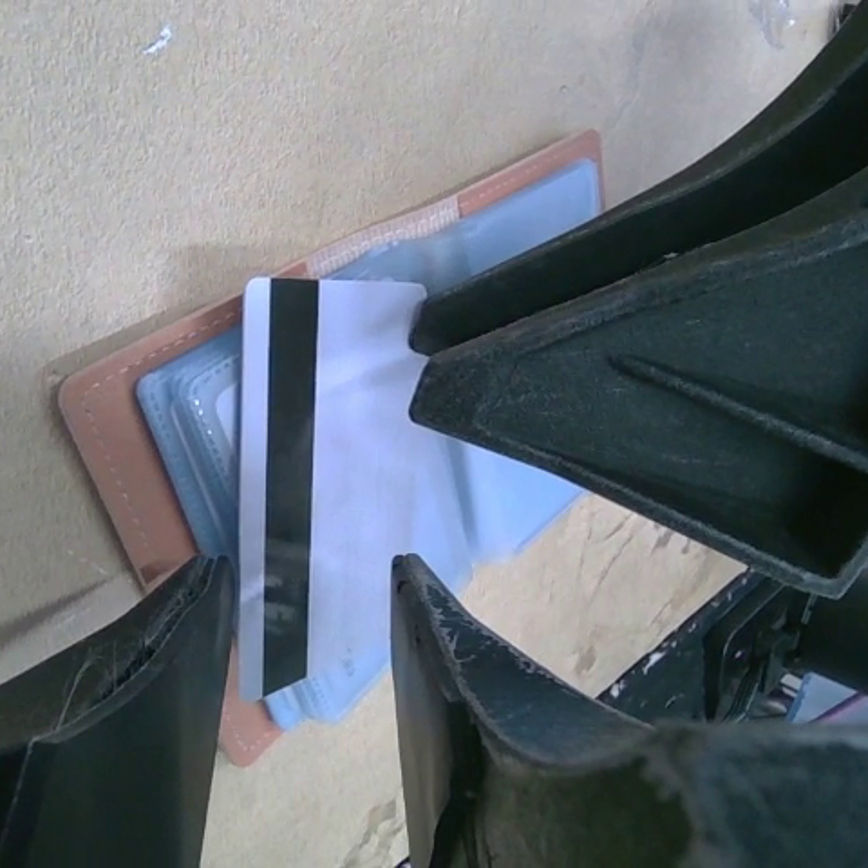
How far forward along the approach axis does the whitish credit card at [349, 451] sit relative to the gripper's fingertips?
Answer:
3.2 centimeters
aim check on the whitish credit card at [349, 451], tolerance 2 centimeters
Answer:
Yes
